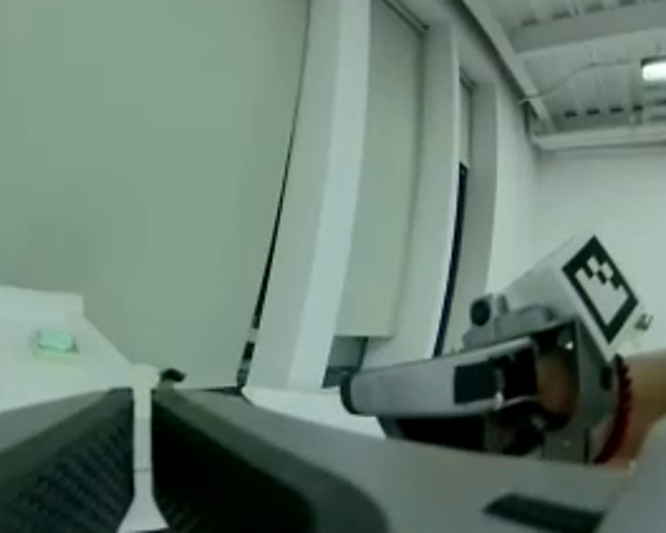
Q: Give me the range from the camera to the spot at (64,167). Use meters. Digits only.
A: 0.785
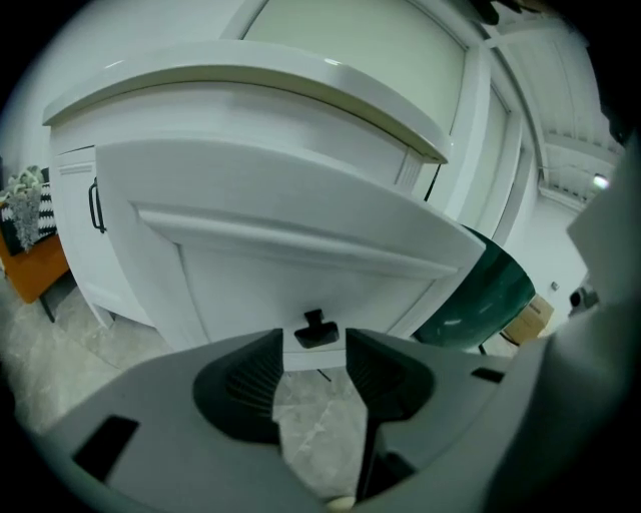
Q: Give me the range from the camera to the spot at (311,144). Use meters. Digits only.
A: 0.193
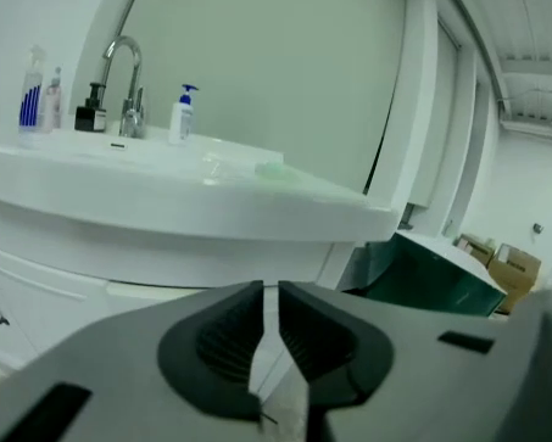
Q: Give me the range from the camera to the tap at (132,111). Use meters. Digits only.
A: 0.359
